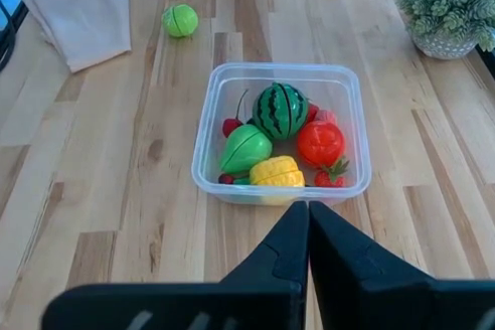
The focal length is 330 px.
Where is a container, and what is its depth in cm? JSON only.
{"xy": [326, 81], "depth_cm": 38.9}
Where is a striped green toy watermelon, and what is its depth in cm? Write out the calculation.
Pixel: (281, 106)
Edges: (262, 92), (298, 129)
Apparent size = √((298 - 262)² + (129 - 92)²) = 52 px
True size ≈ 6.0 cm
Distance = focal length · true size / apparent size = 330 · 6.0 / 52 = 38.1 cm
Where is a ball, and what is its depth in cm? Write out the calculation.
Pixel: (178, 16)
Edges: (162, 20), (197, 20)
Apparent size = 197 - 162 = 35 px
True size ≈ 5.2 cm
Distance = focal length · true size / apparent size = 330 · 5.2 / 35 = 49.0 cm
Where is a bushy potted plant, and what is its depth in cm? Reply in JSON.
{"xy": [458, 7], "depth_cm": 40.1}
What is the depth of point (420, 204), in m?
0.360
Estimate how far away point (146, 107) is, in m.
0.435
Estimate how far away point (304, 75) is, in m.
0.390
